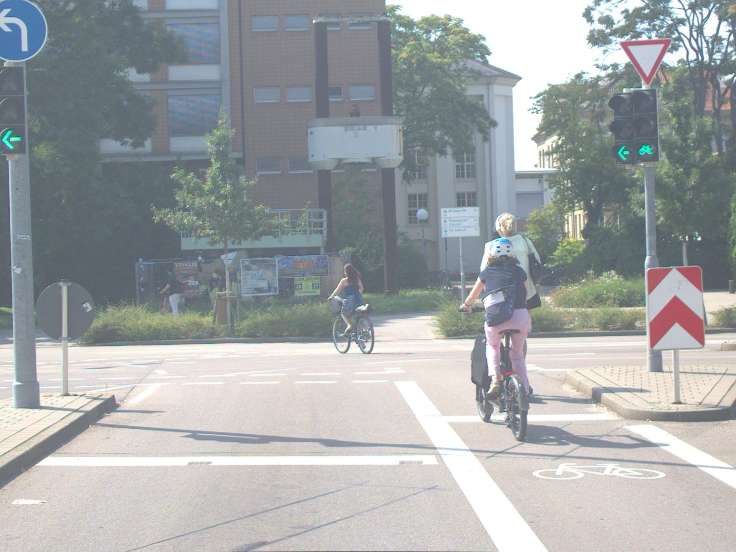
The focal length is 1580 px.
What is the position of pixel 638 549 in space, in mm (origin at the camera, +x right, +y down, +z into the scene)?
(1417, 1420, 8276)

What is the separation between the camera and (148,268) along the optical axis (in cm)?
6057

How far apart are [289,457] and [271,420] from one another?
2.70 meters

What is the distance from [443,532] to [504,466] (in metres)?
2.65

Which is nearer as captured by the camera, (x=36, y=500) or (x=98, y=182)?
(x=36, y=500)

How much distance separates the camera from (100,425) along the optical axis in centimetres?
1416

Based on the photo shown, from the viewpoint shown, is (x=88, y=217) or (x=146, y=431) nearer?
(x=146, y=431)

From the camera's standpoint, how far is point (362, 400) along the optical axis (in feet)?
54.3

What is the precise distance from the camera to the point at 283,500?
9790 mm

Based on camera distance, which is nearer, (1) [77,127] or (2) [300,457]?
(2) [300,457]

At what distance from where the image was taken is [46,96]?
54.8 m

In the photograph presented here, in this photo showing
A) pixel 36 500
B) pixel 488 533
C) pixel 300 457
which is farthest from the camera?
pixel 300 457

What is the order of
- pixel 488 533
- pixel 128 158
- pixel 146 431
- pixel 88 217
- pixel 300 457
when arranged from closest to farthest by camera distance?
pixel 488 533, pixel 300 457, pixel 146 431, pixel 88 217, pixel 128 158

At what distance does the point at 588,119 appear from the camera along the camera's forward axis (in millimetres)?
76827

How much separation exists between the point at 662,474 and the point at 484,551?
10.1 feet

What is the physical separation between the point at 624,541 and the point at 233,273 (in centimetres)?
4043

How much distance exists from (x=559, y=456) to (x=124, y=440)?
3.63 metres

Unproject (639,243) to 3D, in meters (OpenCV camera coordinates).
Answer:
(12.59, -1.49, 73.40)

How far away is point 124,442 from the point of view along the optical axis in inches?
511

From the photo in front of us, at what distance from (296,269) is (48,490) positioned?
4169 centimetres

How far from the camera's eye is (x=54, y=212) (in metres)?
53.9

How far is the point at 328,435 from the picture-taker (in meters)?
13.6

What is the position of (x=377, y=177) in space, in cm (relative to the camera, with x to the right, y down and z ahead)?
(42, -420, 6784)
